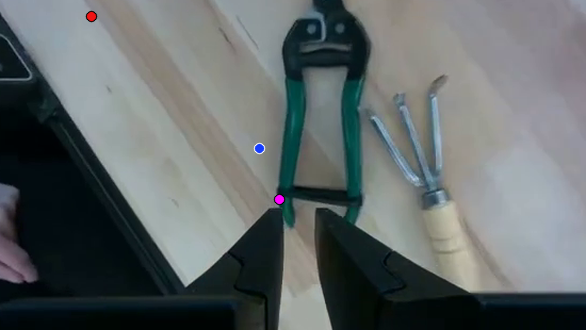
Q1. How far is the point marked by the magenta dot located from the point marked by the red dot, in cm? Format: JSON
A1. {"estimate_cm": 18.1}

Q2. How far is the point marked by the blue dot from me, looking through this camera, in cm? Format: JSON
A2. {"estimate_cm": 21.3}

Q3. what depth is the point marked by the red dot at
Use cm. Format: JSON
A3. {"estimate_cm": 22.9}

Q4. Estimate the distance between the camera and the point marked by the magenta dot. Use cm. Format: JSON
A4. {"estimate_cm": 20.4}

